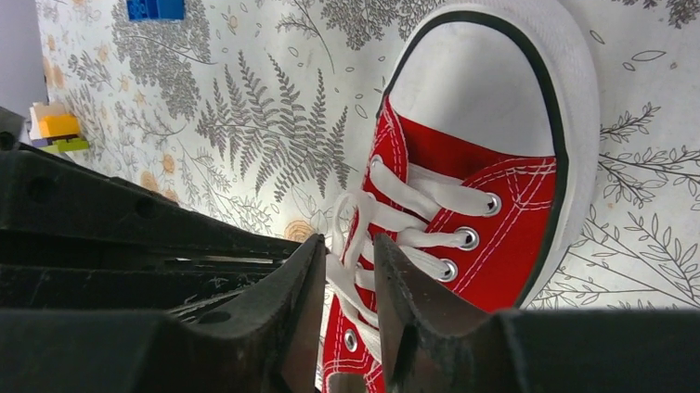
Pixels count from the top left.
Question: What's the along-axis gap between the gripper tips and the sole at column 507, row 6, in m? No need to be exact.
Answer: about 0.04 metres

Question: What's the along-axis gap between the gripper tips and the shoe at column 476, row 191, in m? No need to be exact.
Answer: about 0.01 metres

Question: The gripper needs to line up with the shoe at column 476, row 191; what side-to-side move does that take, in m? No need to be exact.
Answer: right by 0.05 metres

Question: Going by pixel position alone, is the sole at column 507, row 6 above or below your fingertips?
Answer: above

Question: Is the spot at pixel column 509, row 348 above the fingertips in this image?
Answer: no

